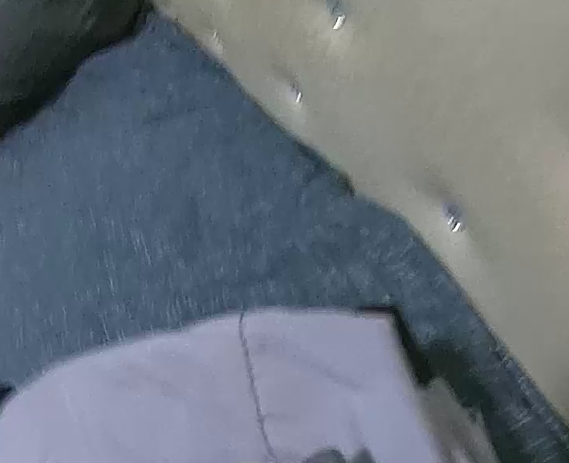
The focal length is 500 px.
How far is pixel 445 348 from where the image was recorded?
0.841ft

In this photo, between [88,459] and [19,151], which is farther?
[19,151]

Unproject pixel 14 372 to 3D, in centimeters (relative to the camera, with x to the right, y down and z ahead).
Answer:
(-22.8, 10.7, 35.9)

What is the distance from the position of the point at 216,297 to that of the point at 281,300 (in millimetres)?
51

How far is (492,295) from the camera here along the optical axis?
25.1 cm

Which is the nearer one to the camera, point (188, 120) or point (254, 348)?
point (254, 348)

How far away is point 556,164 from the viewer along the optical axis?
0.165 m

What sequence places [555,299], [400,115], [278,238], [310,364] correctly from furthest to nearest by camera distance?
[278,238] → [400,115] → [555,299] → [310,364]

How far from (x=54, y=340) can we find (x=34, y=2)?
1.688 feet

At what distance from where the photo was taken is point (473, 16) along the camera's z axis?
0.168m

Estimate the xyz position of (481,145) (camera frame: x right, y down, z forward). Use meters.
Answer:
(0.086, -0.041, 0.205)

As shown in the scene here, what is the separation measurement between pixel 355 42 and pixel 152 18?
0.566m

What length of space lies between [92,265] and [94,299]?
41 millimetres

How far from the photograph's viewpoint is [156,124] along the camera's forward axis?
1.725 ft

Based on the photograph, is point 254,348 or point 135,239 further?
point 135,239

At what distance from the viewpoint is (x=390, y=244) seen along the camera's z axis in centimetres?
31.4

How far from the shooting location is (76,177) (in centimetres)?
52.0

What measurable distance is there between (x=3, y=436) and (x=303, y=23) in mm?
303

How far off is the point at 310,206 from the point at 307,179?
33 mm

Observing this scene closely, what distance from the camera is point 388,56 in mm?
242

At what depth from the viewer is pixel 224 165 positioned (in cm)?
44.2

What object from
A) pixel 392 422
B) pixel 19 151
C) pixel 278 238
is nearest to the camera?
pixel 392 422

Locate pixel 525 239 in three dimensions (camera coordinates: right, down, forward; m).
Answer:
(0.107, -0.001, 0.203)
